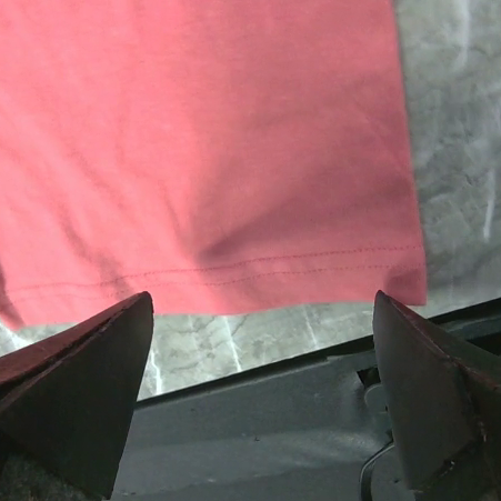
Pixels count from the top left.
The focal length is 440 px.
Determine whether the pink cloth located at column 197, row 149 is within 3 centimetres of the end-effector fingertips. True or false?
false
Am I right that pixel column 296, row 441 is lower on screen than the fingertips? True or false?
true
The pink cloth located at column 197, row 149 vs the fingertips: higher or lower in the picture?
higher
